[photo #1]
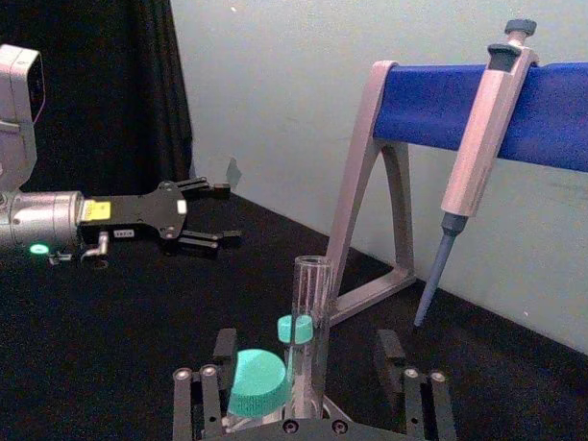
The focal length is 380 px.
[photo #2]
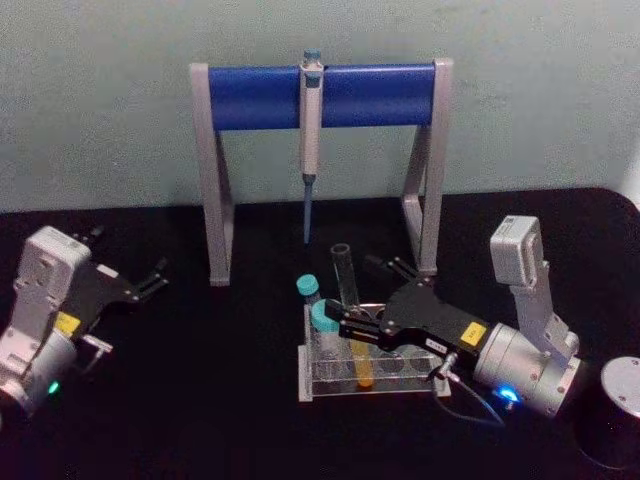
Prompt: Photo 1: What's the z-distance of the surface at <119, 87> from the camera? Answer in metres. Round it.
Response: 0.88

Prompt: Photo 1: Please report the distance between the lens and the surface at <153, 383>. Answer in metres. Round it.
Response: 0.34

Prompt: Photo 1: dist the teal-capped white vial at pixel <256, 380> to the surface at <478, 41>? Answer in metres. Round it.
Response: 0.39

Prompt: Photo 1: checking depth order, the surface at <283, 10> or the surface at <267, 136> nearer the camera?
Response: surface at <283, 10>

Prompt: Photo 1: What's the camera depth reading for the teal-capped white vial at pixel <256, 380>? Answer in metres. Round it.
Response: 0.18

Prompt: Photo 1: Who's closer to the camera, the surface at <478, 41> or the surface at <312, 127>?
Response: surface at <478, 41>

